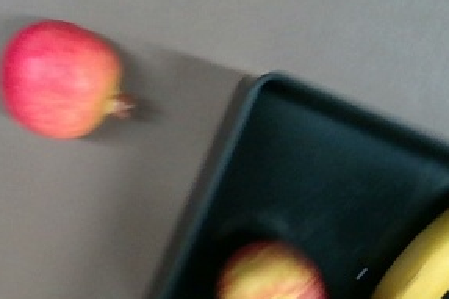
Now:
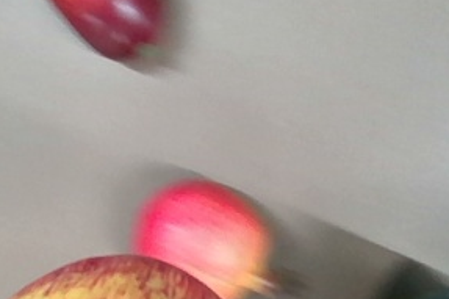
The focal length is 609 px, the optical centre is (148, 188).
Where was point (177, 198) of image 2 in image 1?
[31, 32]
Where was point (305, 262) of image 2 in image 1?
[159, 90]
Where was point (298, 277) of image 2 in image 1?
[152, 105]
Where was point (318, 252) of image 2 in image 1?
[169, 80]
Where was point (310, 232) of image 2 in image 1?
[160, 62]
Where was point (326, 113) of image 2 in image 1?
out of view
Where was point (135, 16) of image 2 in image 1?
out of view
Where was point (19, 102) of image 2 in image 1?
out of view
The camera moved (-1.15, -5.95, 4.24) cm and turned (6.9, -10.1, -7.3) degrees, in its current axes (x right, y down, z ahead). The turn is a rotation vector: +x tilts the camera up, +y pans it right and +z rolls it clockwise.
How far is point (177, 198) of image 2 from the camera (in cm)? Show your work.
In image 1: (31, 32)
Lens distortion: small
Corrected for the turn = (31, 32) rotated by (-6.9, 10.1, 7.3) degrees = (156, 104)
Shift in y = 104 − 198 = -94 px
Pixels from centre = 104 − 188 = -84 px
Depth = (focal length × move down − pixels from centre × move ahead) / shift = (609 × (-5.95) − (-84) × 4.24) / (-94) = (-3623.55 − (-356.16)) / (-94) = -3267.39 / (-94) = 34.8 cm
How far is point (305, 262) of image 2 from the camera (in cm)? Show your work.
In image 1: (159, 90)
Lens distortion: small
Corrected for the turn = (159, 90) rotated by (-6.9, 10.1, 7.3) degrees = (275, 172)
Shift in y = 172 − 262 = -90 px
Pixels from centre = 172 − 188 = -16 px
Depth = (focal length × move down − pixels from centre × move ahead) / shift = (609 × (-5.95) − (-16) × 4.24) / (-90) = (-3623.55 − (-67.84)) / (-90) = -3555.71 / (-90) = 39.5 cm
